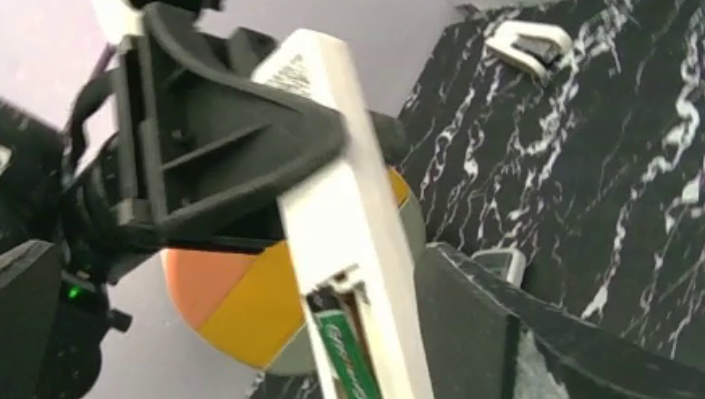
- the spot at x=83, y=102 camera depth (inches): 12.5
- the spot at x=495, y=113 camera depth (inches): 31.2
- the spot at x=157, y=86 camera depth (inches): 10.6
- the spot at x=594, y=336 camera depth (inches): 3.9
